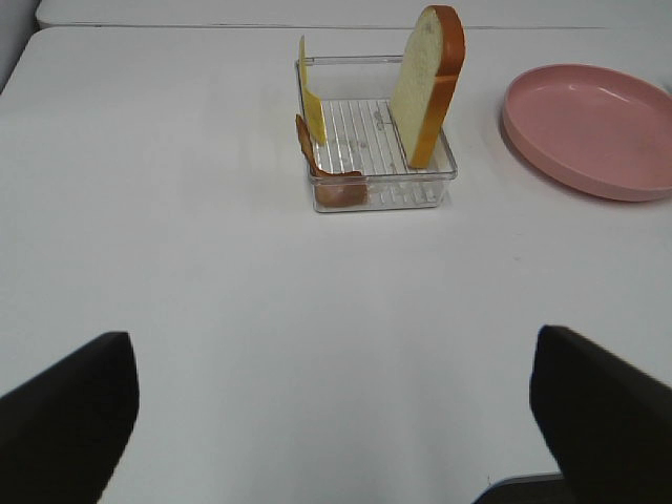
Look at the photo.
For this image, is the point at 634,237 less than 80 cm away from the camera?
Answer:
Yes
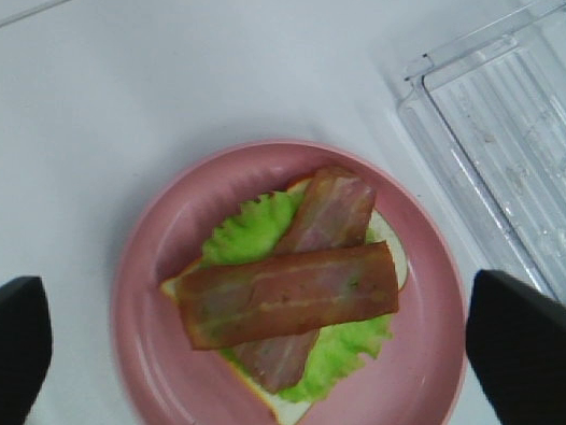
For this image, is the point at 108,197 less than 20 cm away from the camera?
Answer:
No
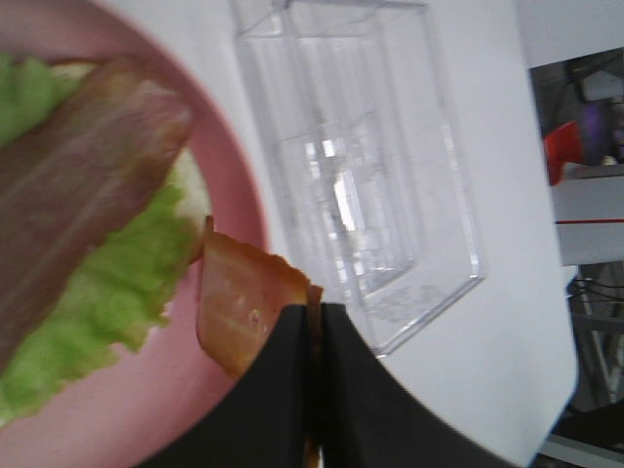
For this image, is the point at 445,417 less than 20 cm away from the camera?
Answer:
No
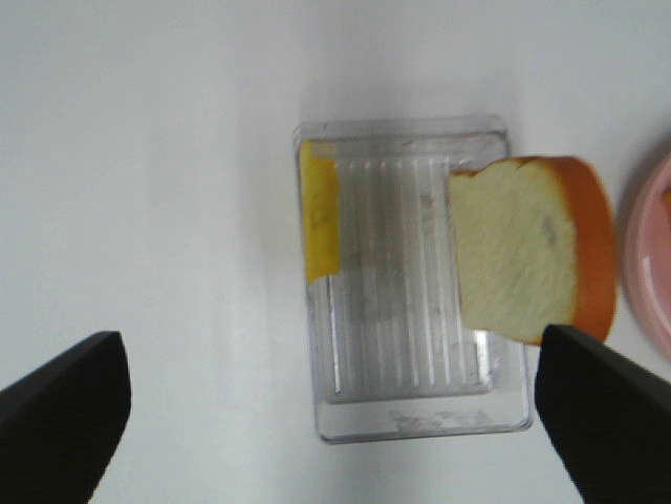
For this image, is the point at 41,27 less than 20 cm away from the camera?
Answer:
No
